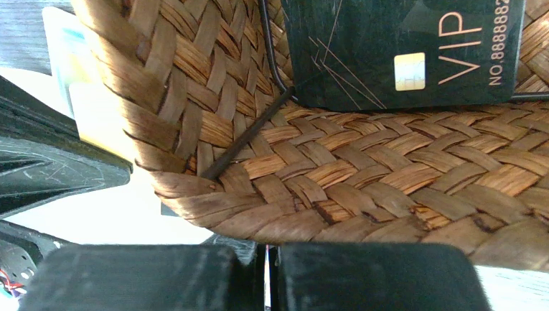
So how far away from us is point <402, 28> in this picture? 3.5in.
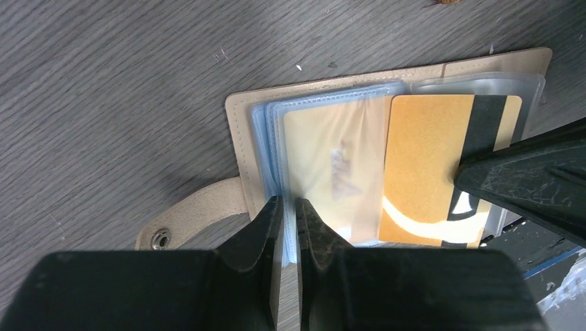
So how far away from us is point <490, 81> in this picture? 5.8in.
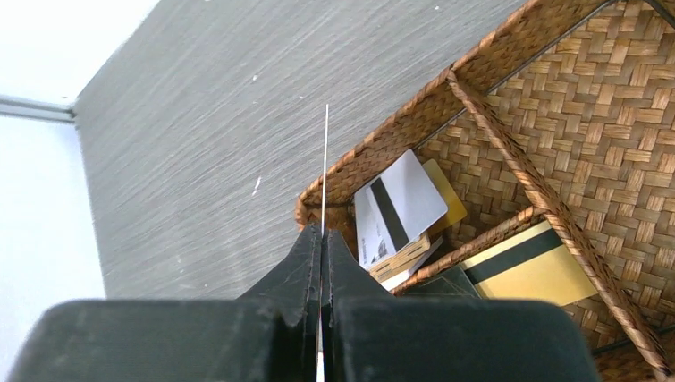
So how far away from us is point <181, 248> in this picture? 20.9in.
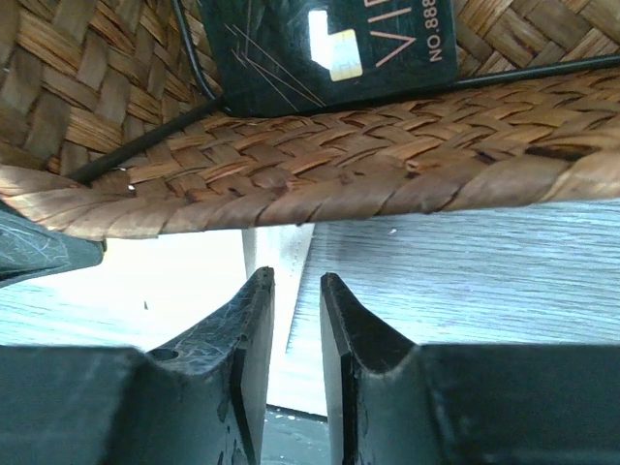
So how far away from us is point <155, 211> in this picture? 2.6in.
